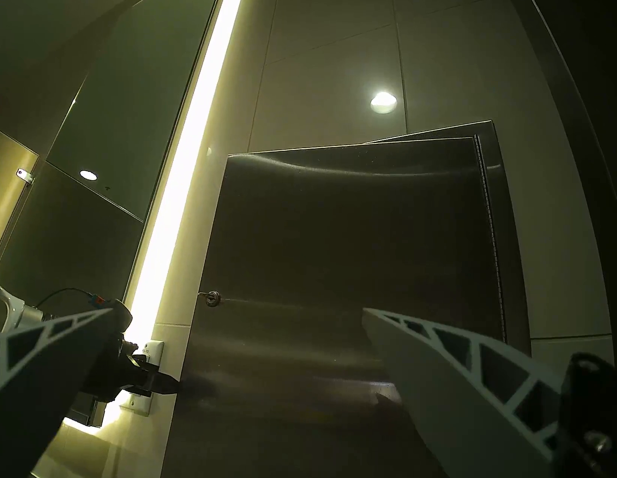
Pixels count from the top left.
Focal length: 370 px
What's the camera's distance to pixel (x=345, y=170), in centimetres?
The depth is 59.8 centimetres.

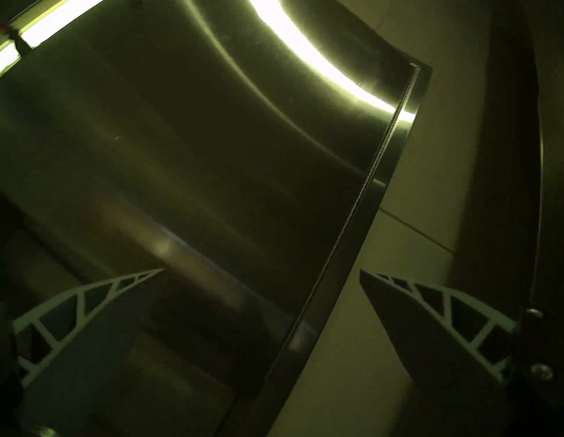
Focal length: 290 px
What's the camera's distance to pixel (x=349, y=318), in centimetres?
The depth is 29.7 centimetres.

